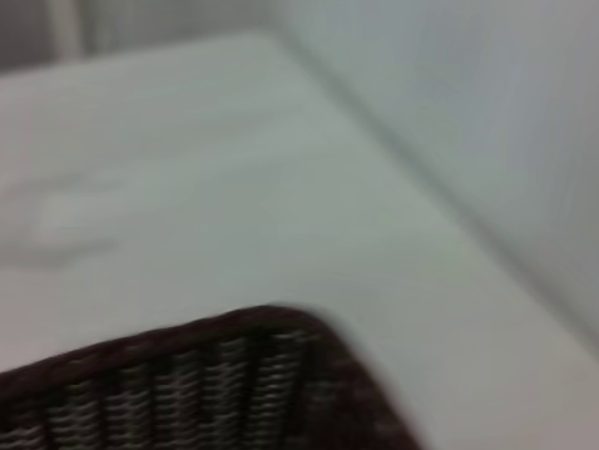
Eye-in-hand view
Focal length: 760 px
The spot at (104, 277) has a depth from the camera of 543mm.
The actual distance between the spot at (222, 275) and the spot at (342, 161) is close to 174mm.
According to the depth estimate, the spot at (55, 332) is 502mm from the camera.
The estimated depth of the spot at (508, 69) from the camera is 511mm.
